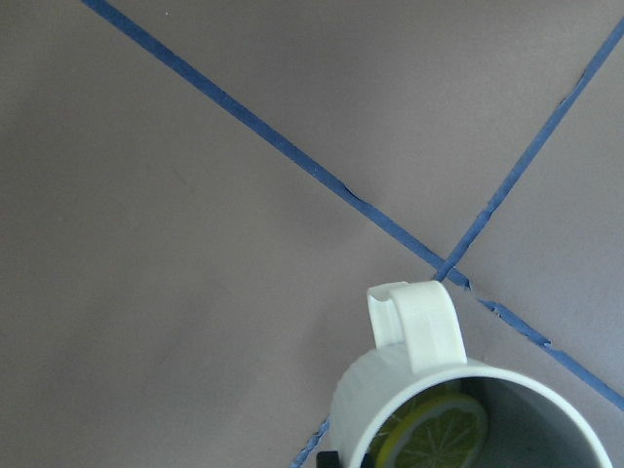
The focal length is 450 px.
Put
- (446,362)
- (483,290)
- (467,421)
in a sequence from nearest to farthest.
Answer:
(446,362)
(467,421)
(483,290)

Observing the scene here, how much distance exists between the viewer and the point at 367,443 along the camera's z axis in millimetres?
166

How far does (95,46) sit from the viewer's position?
0.30 m

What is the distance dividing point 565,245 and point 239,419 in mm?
306

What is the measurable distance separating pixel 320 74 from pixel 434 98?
90mm

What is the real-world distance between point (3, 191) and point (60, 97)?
7.6 centimetres

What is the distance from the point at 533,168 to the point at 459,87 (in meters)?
0.09

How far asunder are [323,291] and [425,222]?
98mm

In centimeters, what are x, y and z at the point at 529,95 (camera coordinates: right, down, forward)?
(17.2, -11.2, 35.8)

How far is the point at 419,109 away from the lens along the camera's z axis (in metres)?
0.35

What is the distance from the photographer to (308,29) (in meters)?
0.33

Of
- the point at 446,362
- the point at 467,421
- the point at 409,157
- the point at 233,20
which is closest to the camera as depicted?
the point at 446,362

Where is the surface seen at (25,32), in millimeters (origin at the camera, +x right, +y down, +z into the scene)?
(-189, -135, 298)

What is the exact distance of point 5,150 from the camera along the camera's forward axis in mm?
307

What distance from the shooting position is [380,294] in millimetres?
210

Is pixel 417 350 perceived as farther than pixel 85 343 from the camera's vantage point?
No

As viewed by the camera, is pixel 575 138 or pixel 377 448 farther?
pixel 575 138

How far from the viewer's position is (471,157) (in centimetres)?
35.9

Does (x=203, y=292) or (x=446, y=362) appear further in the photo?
(x=203, y=292)

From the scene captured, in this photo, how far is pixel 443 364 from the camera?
0.584 feet

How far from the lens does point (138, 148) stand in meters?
0.32

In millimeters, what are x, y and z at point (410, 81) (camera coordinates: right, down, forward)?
(74, -117, 342)

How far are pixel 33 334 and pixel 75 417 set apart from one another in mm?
70
